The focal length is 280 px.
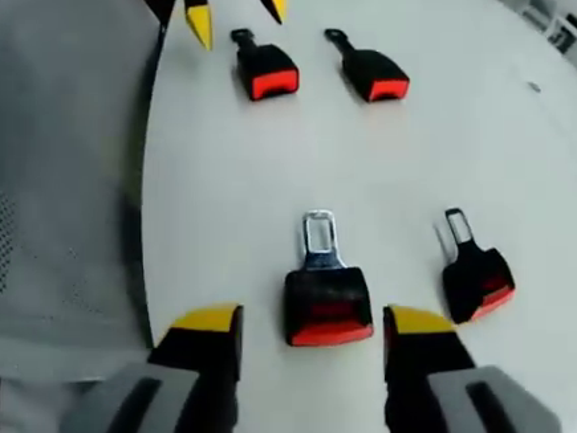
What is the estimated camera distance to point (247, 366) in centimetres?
15.3

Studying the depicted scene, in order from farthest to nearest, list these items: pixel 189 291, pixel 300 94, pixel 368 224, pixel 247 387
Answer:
1. pixel 300 94
2. pixel 368 224
3. pixel 189 291
4. pixel 247 387

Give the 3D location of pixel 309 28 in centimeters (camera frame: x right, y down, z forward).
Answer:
(2.7, -25.3, 31.6)

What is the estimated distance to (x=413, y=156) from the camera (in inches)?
8.86

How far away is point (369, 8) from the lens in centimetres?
36.7

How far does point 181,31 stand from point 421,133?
0.340 meters

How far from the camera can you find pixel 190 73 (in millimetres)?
263

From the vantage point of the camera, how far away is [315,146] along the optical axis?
8.84 inches

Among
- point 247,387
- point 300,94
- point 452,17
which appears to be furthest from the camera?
point 452,17

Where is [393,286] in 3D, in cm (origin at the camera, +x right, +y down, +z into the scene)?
(7.0, 4.9, 17.7)

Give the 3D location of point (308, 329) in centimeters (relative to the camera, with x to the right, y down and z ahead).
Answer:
(1.0, 6.2, 14.4)

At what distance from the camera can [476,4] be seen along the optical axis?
0.511 m

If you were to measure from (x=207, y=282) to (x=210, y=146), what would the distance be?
0.112m

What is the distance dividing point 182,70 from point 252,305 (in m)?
0.255

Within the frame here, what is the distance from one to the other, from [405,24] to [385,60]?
0.670 ft

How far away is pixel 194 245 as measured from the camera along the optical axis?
0.184 meters

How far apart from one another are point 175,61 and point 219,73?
0.224 ft

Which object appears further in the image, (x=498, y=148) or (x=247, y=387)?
(x=498, y=148)

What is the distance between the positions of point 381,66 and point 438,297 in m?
0.217

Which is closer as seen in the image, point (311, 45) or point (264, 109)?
point (264, 109)

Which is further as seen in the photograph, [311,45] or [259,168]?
[311,45]

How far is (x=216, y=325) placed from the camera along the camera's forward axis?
0.303ft

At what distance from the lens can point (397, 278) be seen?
180 mm
